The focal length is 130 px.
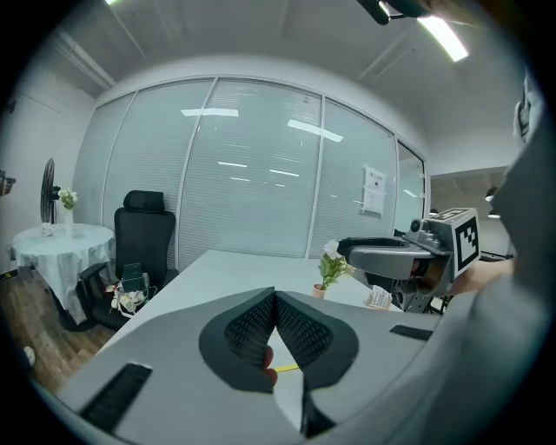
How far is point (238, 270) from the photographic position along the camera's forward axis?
0.70 meters

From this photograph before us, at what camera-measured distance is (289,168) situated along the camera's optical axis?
102.7 centimetres

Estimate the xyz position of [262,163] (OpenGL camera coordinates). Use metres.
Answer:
(-0.125, 0.468, -0.991)

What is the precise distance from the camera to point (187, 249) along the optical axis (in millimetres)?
950

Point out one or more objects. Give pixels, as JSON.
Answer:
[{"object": "knife", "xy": [287, 368]}]

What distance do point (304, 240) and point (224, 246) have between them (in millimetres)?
660

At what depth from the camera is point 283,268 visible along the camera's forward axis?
0.82 m

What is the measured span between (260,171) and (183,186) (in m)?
0.64

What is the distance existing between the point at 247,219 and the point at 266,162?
48.4 centimetres

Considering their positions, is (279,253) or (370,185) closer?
(279,253)

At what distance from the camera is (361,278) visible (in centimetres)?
121.7

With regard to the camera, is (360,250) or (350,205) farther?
(350,205)

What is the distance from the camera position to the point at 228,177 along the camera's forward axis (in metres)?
0.96

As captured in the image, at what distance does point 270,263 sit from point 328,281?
55.1cm

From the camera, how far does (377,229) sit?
1239 millimetres

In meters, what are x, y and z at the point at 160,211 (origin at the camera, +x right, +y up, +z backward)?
(-0.929, 0.084, -0.825)

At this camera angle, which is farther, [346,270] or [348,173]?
[348,173]

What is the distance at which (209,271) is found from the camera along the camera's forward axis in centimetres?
62.4
